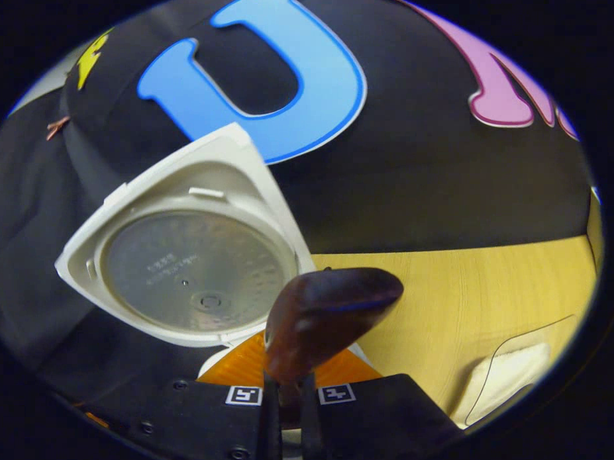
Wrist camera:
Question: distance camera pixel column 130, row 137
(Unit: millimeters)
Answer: Approximately 258 mm.

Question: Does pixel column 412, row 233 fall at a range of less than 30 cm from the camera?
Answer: No

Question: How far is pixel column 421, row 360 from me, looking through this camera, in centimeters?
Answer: About 25.4 cm.

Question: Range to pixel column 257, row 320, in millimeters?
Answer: It's about 228 mm away.

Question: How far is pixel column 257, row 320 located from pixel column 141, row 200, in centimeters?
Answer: I get 19.5 cm.

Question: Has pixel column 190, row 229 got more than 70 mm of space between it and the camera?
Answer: Yes

